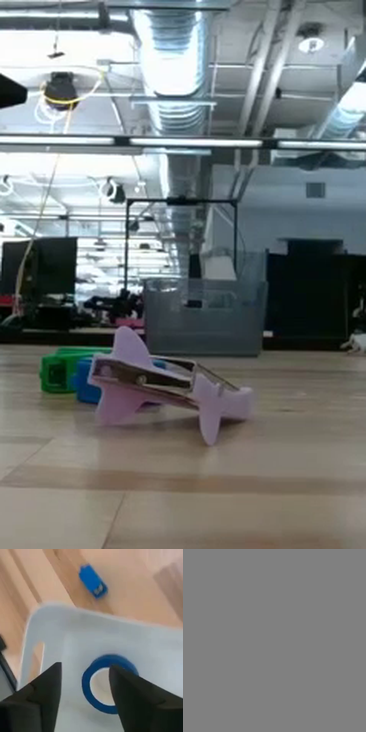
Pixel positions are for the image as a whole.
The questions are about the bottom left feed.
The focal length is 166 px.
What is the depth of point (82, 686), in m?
0.184
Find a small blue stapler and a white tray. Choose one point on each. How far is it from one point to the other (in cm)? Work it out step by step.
Small blue stapler: pixel (91, 581), depth ≈ 17.8 cm
White tray: pixel (172, 651), depth ≈ 17.8 cm
Gap across the image ≈ 11.5 cm
Depth gap = 17.8 - 17.8 = 0.0 cm
Straight-line distance = √(gap across the image² + depth gap²) = √(11.5² + 0.0²) = 11.5 cm
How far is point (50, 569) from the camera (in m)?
0.217
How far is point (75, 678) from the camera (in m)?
0.221
